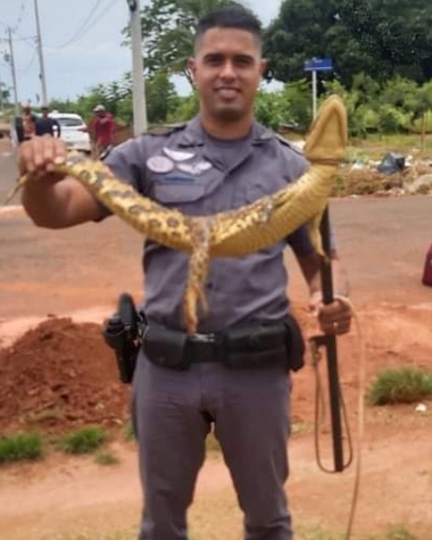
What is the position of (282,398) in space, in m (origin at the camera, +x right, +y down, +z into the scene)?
(0.19, 0.38, 2.38)

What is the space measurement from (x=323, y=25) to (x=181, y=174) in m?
30.2

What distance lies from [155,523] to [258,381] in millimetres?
572

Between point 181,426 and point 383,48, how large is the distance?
29.5 m

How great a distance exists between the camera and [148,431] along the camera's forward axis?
236 cm

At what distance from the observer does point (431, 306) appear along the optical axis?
23.8 ft

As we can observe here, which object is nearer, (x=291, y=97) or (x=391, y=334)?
(x=391, y=334)

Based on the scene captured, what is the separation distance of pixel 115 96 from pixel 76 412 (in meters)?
30.3

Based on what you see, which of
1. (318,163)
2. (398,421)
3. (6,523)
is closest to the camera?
(318,163)

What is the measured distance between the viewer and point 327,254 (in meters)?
2.25

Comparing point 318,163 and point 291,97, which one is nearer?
point 318,163

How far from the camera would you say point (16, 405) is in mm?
5179

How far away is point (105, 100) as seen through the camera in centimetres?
3474

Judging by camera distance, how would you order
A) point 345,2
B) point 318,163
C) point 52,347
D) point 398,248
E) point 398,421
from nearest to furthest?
point 318,163 < point 398,421 < point 52,347 < point 398,248 < point 345,2

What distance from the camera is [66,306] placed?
7.67m

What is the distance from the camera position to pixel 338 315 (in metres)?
2.36

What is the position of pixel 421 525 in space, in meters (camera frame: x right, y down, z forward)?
(0.89, 1.11, 3.52)

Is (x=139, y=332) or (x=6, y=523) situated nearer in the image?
(x=139, y=332)

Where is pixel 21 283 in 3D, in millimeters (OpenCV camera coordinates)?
(-2046, 144, 8608)

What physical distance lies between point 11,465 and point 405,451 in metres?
2.16

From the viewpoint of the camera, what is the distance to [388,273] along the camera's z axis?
876 cm

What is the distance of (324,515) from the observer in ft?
12.0

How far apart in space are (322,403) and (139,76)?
14.4 m
